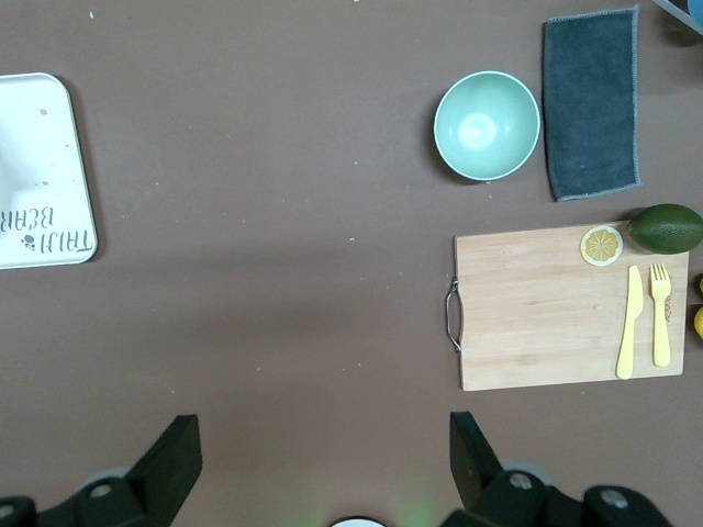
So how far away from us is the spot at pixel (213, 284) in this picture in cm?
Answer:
63.3 centimetres
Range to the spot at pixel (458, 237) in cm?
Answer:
60.6 centimetres
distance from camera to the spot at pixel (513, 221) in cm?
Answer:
60.7 centimetres
